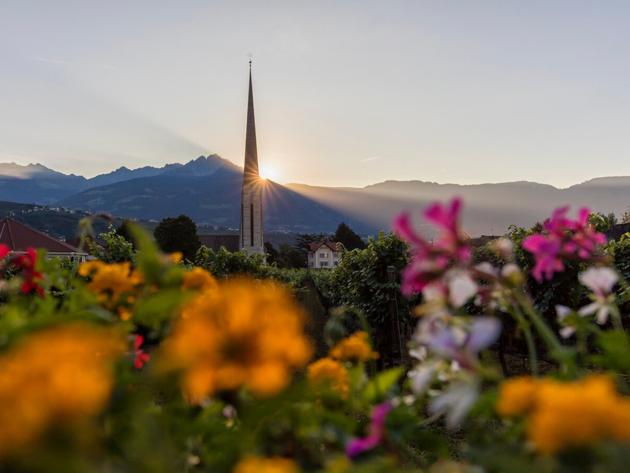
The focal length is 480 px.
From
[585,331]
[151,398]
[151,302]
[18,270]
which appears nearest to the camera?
[151,302]

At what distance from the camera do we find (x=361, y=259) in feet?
32.9

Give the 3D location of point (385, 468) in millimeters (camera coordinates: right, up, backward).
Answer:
(79, -260, -538)

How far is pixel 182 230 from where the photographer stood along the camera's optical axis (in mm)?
47742

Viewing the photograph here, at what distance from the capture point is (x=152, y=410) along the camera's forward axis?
2.60ft

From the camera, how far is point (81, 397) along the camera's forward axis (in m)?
0.38

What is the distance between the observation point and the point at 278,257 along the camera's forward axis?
199 feet

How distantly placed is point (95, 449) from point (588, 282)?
87cm

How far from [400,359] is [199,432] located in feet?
19.4

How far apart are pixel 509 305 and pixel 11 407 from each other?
2.69 feet

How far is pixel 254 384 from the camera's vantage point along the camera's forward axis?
0.49 m

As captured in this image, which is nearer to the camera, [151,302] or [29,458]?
[29,458]

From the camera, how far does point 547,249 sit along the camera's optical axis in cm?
94

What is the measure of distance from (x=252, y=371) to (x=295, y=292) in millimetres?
16812

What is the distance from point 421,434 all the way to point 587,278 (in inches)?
17.0

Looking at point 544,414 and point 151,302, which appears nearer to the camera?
point 544,414

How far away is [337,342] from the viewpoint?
1.02 metres

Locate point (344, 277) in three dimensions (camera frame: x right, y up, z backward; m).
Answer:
(0.79, -1.08, -12.73)

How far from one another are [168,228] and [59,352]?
49.5 meters

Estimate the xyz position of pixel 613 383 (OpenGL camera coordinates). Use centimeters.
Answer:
(42, -21, -67)

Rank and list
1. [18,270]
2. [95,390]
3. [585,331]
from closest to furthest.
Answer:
[95,390] → [585,331] → [18,270]

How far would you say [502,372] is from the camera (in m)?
9.00
